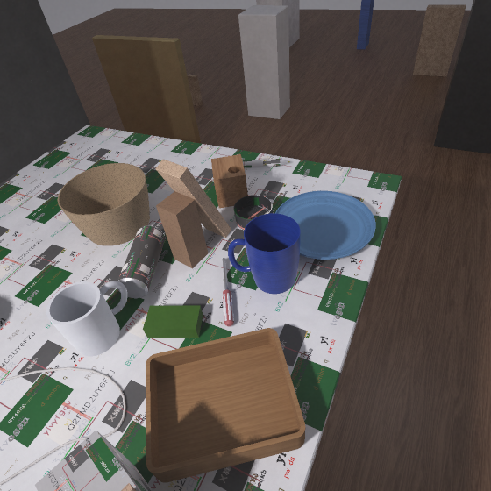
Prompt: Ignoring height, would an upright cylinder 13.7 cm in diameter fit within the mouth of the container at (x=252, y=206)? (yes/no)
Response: No

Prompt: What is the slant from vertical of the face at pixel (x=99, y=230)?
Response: 11°

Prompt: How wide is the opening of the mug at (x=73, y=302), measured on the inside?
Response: 6.6 cm

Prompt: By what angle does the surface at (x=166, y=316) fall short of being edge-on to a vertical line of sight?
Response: 90°

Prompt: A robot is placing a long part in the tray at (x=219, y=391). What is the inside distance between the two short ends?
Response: 17.3 cm

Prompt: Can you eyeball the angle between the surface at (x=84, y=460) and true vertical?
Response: 90°

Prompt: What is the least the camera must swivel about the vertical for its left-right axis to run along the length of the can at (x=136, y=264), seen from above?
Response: 86°

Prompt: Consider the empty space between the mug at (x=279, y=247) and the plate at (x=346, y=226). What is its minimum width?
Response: 1.9 cm

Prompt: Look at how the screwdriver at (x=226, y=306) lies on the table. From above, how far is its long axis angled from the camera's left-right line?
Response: 84°

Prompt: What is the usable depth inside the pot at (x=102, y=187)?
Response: 8.8 cm

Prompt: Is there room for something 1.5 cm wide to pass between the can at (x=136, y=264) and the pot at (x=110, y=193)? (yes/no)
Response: Yes

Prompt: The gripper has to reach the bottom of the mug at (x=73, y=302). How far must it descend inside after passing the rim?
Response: 8.5 cm

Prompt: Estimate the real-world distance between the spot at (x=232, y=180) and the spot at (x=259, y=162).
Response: 15.3 cm

